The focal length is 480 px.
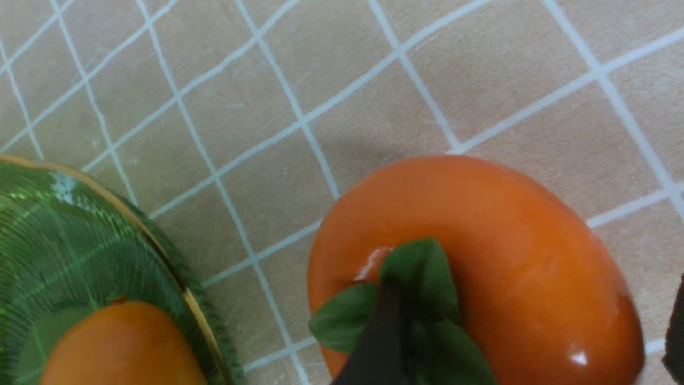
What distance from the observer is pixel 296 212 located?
19.1 cm

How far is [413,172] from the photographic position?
0.391 ft

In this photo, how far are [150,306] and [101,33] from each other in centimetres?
13.5

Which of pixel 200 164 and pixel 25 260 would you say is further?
pixel 25 260

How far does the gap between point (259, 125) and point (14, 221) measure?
136 mm

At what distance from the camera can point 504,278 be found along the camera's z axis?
10.3 cm

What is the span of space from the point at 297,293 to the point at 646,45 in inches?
5.65

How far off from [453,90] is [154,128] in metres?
0.136

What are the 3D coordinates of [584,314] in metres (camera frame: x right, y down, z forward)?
(0.047, 0.023, 0.098)

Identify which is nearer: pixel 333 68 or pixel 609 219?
pixel 609 219

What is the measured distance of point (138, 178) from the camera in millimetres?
225

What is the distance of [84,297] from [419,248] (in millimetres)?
202

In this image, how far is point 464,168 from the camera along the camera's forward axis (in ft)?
0.381

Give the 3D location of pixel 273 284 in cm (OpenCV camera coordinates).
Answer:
(-3.2, 3.4, 19.7)

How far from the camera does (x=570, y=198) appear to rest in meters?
0.151

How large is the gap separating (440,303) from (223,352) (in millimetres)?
106

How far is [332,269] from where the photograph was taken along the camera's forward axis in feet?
0.401

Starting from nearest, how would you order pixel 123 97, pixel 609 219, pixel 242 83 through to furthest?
1. pixel 609 219
2. pixel 242 83
3. pixel 123 97

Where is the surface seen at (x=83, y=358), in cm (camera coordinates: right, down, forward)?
(-8.9, 5.2, 16.0)

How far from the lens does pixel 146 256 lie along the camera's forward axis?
210mm

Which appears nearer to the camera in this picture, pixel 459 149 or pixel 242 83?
pixel 459 149

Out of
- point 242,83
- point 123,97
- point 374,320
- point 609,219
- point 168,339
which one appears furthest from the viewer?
point 123,97

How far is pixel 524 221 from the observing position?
0.345ft
